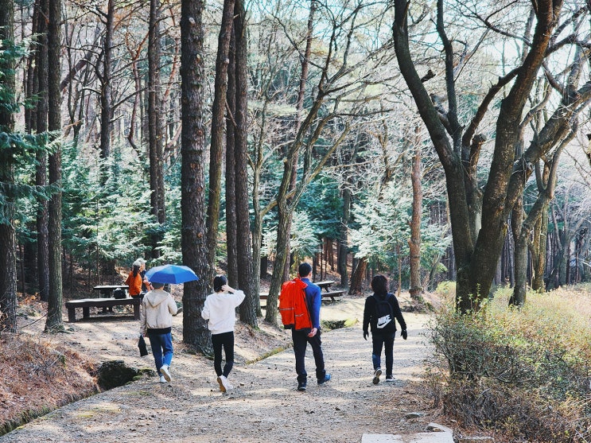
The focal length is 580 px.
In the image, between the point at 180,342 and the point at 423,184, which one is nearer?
the point at 180,342

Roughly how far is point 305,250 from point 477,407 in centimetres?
2635

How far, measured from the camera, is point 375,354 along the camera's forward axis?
928cm

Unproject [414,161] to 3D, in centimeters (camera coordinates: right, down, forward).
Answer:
(522, -263, 2559)

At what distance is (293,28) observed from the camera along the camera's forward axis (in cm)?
1806

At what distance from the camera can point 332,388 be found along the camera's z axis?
29.6ft

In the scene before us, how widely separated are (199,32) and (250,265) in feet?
22.4

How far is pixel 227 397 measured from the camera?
8773 mm

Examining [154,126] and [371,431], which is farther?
[154,126]

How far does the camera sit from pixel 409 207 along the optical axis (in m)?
29.0

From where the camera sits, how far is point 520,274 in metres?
15.8

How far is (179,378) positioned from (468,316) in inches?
195

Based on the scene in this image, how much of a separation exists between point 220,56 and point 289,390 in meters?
8.22

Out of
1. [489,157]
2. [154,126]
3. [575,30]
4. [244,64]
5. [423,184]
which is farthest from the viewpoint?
[423,184]

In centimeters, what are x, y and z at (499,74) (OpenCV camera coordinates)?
(608, -438, 1730)

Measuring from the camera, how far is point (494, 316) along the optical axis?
318 inches

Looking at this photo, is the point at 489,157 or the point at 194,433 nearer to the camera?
the point at 194,433

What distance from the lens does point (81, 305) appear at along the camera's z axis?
50.3 feet

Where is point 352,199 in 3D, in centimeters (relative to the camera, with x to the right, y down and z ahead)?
(373, -145, 3791)

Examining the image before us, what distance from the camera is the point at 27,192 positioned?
10.2 meters

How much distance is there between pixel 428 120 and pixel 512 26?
15.6 feet

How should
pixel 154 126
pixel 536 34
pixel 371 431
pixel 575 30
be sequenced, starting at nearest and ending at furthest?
pixel 371 431 < pixel 536 34 < pixel 575 30 < pixel 154 126

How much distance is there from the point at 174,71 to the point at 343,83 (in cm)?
1264
